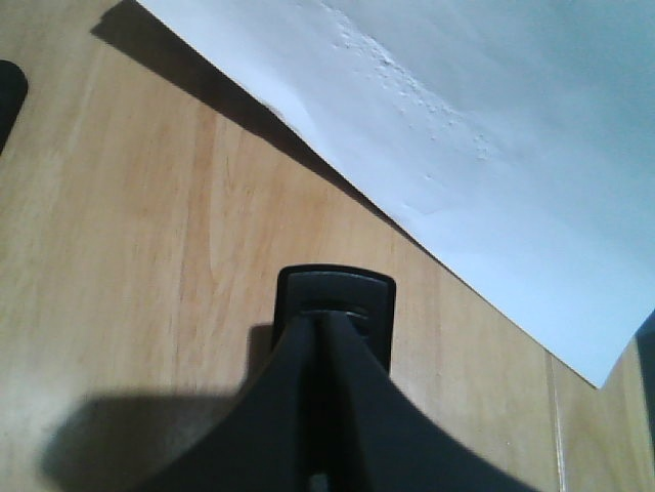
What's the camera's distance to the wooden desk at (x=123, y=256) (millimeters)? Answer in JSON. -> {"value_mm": 216}
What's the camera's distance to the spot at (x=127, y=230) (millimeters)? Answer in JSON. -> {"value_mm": 220}
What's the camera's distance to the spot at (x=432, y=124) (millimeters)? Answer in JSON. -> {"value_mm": 227}
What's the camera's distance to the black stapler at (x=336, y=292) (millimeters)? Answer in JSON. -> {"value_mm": 123}
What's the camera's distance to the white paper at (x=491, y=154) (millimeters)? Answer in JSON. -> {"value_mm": 230}
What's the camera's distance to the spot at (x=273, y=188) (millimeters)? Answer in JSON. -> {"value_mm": 234}
